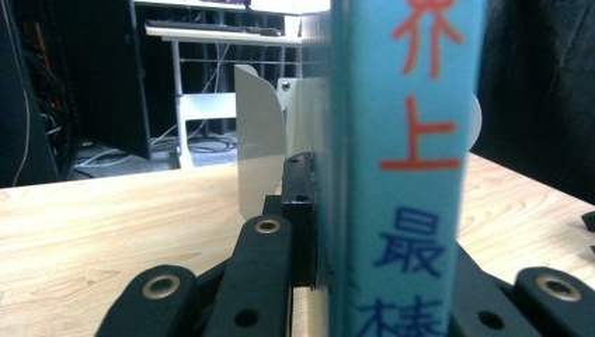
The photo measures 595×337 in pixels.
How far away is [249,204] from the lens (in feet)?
1.085

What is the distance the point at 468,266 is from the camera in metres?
0.063

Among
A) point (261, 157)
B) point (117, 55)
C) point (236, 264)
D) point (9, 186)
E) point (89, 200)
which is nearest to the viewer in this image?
point (236, 264)

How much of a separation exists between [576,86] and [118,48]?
185.3cm

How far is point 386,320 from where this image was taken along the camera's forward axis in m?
0.046

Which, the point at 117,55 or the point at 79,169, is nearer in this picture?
the point at 117,55

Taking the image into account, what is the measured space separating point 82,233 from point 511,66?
1.557m

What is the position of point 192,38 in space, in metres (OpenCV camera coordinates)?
(-0.450, -0.561, 1.306)

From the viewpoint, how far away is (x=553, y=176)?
1150 millimetres

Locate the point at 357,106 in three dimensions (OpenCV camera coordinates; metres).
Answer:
(0.008, -0.008, 0.039)

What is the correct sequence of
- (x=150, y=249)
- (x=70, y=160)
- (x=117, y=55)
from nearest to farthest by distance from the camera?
(x=150, y=249), (x=117, y=55), (x=70, y=160)

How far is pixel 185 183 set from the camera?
0.421 metres

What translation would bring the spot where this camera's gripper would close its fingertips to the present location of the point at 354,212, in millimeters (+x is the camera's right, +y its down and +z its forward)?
(-2, -1, -71)

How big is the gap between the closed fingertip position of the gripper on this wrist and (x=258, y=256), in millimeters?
53

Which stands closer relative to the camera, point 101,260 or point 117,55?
point 101,260

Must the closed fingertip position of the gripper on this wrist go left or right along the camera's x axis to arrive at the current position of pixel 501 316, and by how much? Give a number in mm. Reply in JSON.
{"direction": "right", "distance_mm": 25}

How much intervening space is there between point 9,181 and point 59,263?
116.5cm

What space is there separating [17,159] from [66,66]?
769 mm

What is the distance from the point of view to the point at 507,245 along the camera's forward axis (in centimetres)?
35.9

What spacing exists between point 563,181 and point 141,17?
195.8cm

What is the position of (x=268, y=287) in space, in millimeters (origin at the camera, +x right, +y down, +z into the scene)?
(-5, 22, 56)

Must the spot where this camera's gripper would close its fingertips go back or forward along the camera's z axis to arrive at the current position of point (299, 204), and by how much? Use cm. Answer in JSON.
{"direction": "back", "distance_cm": 2.8}

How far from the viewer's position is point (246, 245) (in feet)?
0.224

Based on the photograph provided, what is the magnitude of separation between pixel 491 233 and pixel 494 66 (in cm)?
126.2

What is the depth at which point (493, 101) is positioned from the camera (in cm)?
134.9

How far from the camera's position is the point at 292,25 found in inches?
57.89

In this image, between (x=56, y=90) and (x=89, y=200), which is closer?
(x=89, y=200)
